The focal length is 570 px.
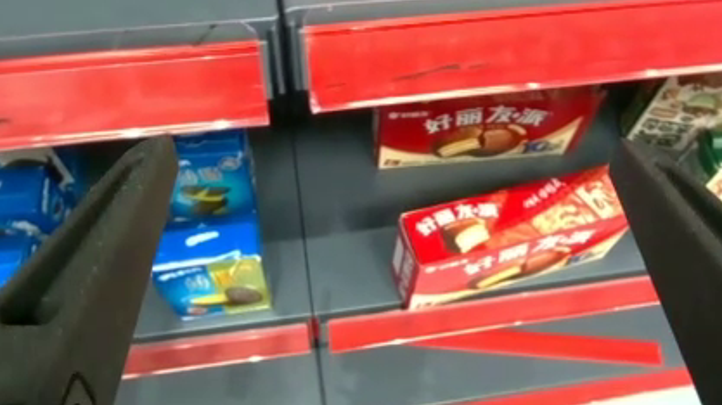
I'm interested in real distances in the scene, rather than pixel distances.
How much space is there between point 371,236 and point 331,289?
74 mm

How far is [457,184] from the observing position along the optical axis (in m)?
0.651

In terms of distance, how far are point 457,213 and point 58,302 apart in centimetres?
46.4

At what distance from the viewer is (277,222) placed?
623mm

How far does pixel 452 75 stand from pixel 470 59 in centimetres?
1.1

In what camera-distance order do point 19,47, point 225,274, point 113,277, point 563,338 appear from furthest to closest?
point 563,338
point 225,274
point 19,47
point 113,277

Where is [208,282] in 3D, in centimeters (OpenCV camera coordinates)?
(-13.5, 7.1, 50.3)

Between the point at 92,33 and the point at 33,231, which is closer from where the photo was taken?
the point at 92,33

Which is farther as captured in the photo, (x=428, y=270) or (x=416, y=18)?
(x=428, y=270)

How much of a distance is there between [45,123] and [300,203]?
15.17 inches

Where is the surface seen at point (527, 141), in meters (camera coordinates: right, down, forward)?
(0.193, -0.073, 0.654)

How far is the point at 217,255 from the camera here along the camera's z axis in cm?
47.5

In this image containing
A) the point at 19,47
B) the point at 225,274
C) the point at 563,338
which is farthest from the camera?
the point at 563,338

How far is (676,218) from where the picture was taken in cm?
9.8

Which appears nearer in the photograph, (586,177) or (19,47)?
(19,47)

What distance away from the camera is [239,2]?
26.2cm

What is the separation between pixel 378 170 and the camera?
0.657 m

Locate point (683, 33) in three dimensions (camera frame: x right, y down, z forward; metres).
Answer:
(0.159, -0.083, 0.272)

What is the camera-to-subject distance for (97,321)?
84 millimetres

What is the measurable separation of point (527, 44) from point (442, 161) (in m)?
0.399

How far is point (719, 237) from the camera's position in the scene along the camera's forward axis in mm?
93

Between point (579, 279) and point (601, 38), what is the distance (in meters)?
0.384

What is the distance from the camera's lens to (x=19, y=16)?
0.253m
